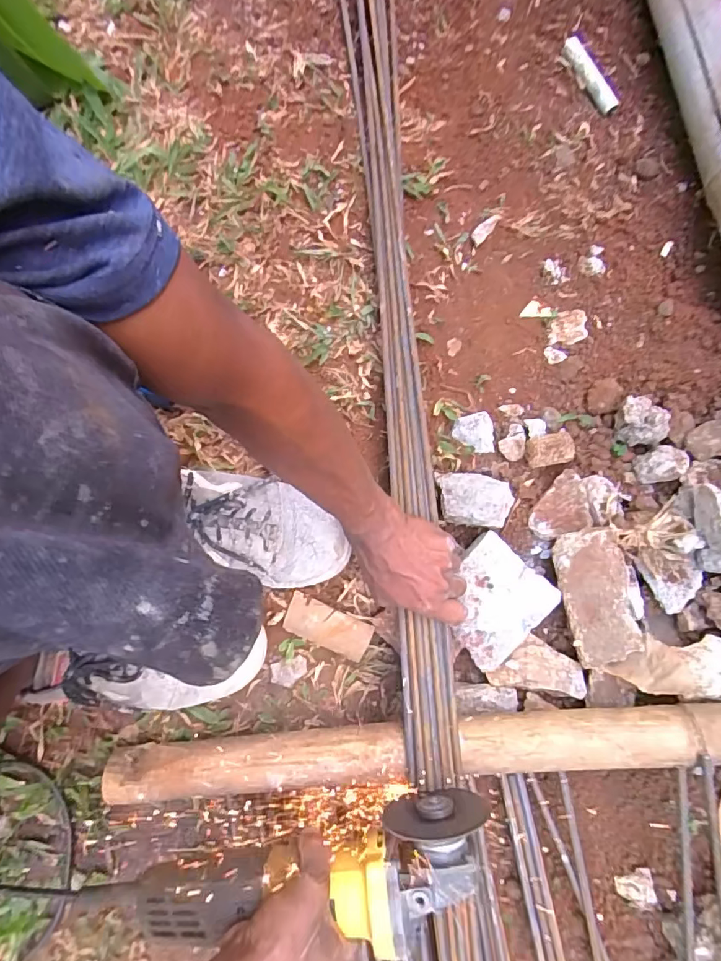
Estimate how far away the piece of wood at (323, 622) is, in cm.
50.3
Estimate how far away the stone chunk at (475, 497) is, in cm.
50.9
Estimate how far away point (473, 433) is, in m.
0.533
